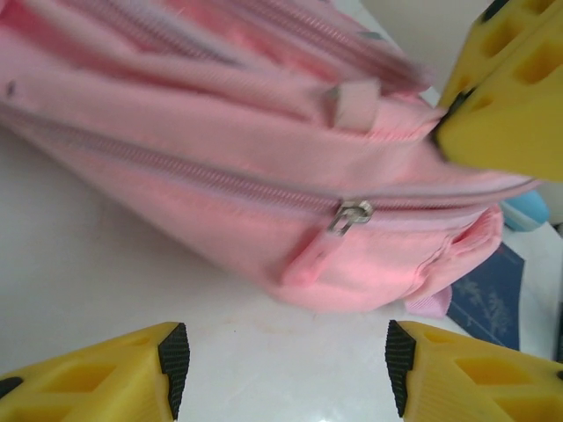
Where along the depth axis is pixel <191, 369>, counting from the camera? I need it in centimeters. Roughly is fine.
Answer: approx. 18 cm
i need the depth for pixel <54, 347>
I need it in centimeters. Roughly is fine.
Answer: approx. 15 cm
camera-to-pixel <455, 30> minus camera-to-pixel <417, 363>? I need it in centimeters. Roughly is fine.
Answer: approx. 50 cm
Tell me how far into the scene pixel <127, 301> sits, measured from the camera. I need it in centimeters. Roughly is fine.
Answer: approx. 18 cm
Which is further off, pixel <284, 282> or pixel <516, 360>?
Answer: pixel <284, 282>
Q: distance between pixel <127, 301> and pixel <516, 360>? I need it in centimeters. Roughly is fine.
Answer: approx. 17 cm
